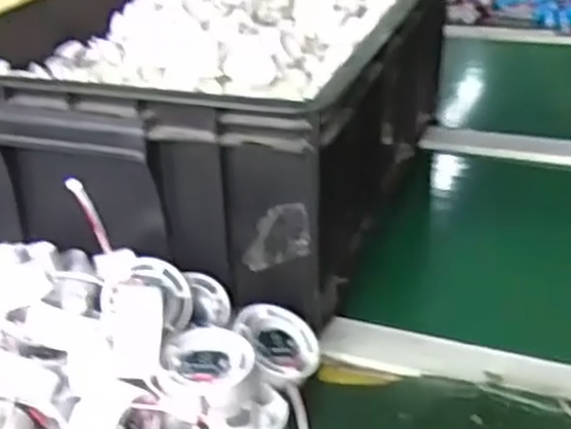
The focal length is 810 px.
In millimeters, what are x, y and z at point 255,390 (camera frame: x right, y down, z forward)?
(-18, 103, 478)

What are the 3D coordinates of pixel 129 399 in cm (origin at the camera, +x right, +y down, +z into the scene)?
(-8.4, 10.0, 43.4)

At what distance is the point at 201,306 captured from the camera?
53.3cm

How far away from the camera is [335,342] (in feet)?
1.794

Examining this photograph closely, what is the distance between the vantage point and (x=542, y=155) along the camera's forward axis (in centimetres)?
80.7

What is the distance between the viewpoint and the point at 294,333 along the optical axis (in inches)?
20.30

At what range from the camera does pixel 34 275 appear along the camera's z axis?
539mm

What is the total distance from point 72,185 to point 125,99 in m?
0.064

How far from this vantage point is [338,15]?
29.23 inches

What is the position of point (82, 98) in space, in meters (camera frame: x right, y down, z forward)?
(-0.132, -0.076, 0.519)

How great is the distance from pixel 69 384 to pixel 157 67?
0.313m

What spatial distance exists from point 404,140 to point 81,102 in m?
0.368

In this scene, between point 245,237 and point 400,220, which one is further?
point 400,220

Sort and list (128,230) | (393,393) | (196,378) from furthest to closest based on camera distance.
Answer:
(128,230) > (393,393) > (196,378)

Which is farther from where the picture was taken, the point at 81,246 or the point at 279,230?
the point at 81,246

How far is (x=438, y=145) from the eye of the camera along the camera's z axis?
0.831m

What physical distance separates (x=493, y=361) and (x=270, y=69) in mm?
278

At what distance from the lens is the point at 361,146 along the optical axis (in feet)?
2.004

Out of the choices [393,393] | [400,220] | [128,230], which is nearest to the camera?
[393,393]

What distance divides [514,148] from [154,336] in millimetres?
487

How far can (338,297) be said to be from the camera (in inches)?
23.16

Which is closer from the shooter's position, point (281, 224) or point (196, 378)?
point (196, 378)

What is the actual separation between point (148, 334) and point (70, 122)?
158mm
